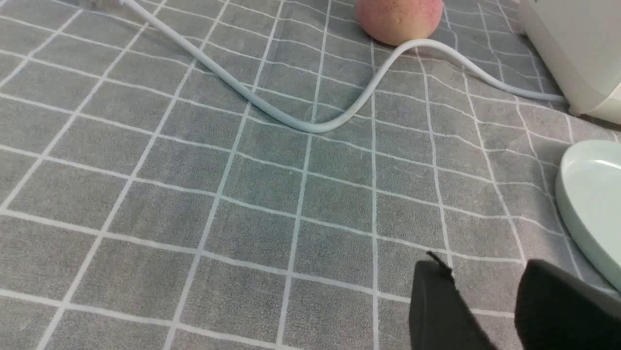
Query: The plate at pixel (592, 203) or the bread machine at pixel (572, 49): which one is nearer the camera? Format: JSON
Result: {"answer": "plate"}
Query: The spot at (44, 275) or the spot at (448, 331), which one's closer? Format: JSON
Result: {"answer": "spot at (448, 331)"}
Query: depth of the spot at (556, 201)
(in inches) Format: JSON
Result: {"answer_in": 12.7}
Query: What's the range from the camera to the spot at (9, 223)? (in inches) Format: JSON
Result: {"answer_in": 7.6}
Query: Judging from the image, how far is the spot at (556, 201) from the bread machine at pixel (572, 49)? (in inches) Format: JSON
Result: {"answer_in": 8.0}
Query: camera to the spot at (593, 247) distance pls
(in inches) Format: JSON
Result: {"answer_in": 11.3}
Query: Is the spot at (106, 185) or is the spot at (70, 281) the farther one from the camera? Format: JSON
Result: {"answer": "spot at (106, 185)"}
